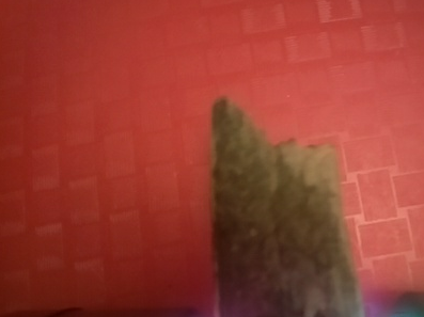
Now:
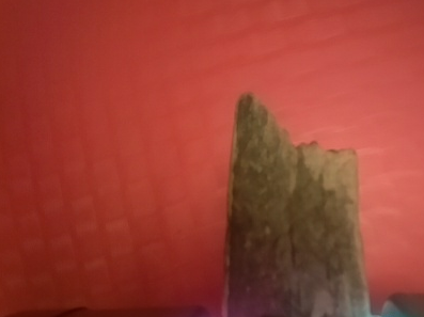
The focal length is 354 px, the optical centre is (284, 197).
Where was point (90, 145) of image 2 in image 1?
[100, 99]
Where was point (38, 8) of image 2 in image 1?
out of view
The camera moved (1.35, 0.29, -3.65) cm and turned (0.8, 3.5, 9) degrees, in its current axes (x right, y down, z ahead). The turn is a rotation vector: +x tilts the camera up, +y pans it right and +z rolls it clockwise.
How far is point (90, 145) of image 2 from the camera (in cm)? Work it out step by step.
Same point in image 1: (100, 99)
Lens distortion: too large to triangulate
Depth ≈ 11.3 cm
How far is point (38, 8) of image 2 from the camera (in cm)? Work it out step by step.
Same point in image 1: out of view, so can't triangulate
Depth ≈ 11.9 cm
